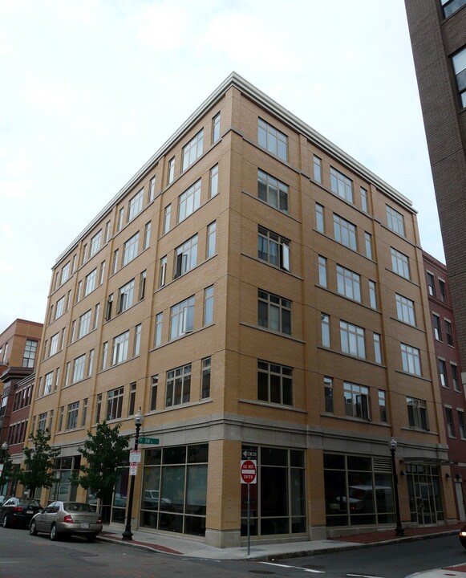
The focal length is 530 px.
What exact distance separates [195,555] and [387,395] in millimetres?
16268

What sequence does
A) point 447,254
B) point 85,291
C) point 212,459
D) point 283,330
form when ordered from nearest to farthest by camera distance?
point 447,254, point 212,459, point 283,330, point 85,291

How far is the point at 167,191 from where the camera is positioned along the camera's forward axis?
3094 cm

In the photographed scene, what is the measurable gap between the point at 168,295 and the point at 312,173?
10703 millimetres

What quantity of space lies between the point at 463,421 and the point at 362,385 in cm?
1328

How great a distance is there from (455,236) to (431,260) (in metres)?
26.5

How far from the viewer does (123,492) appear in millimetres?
27781

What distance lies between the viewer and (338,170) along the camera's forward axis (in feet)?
106

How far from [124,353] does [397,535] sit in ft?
56.7

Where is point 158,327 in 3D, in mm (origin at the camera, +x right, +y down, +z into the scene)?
(-3953, 2019, 28031)

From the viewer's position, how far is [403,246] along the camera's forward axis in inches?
1420

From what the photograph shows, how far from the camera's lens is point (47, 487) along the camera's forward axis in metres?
34.8

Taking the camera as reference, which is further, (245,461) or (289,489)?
(289,489)

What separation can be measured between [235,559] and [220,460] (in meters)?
4.03

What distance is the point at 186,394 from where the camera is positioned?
23938 millimetres

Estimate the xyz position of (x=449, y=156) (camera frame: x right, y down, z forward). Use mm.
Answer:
(6691, -4077, 16344)

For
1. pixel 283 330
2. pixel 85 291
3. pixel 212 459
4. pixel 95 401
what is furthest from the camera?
pixel 85 291

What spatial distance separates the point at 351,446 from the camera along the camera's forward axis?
85.7 ft

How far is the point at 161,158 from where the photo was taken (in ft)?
106

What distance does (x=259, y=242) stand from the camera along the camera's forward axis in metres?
25.2

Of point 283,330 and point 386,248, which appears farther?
point 386,248

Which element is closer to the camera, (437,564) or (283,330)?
(437,564)

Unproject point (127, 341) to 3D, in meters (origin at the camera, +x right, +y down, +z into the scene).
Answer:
(-6.18, 3.09, 31.09)
